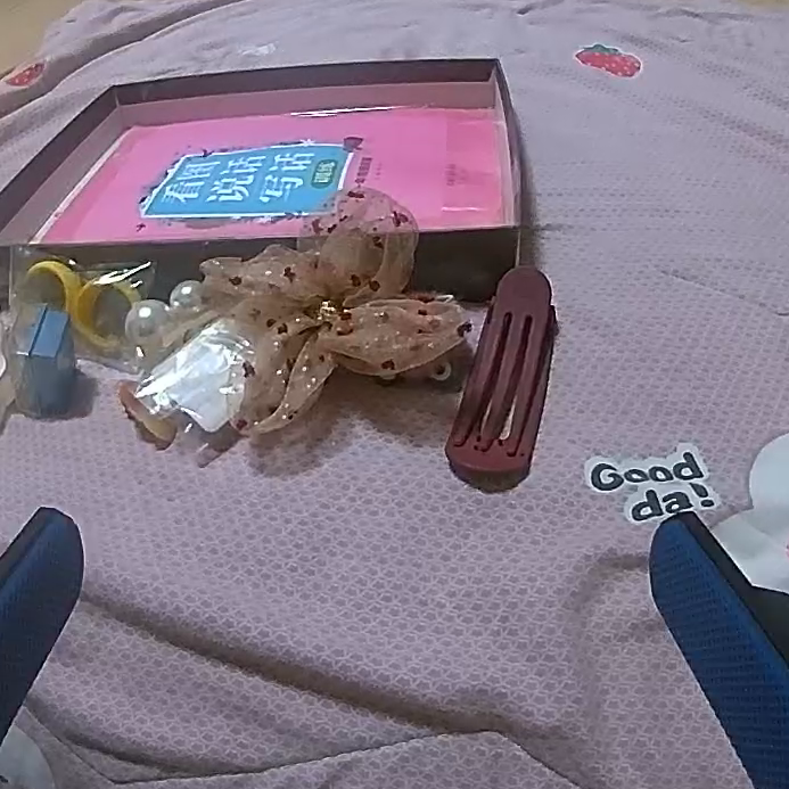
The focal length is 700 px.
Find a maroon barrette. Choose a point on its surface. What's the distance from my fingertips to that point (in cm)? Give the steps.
Where the fingertips would meet: at (373, 517), depth ≈ 12.9 cm
Maroon barrette: at (502, 401), depth ≈ 27.5 cm
Ahead = object depth − fingertip depth = 27.5 − 12.9 = 14.6 cm
Right of the fingertips ≈ 5.3 cm
Down from the fingertips ≈ -0.6 cm
Distance = √(ahead² + right² + down²) = √(14.6² + 5.3² + (-0.6)²) = 15.5 cm
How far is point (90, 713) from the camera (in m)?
0.201
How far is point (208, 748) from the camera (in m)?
0.198
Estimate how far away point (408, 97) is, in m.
0.490
